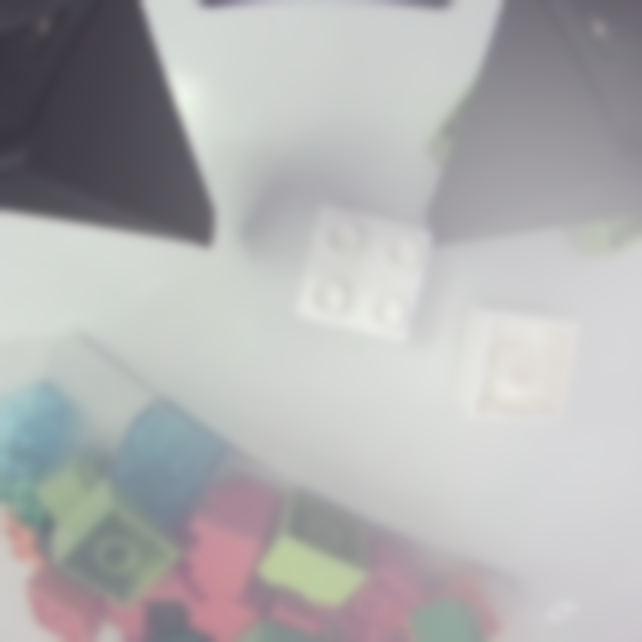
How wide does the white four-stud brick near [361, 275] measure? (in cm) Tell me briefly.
My estimate is 3.1 centimeters.

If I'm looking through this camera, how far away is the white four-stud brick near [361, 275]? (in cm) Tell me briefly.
Its depth is about 10.7 centimeters.

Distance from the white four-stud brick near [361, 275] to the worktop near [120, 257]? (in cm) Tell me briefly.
I'd say 8.6 centimeters.

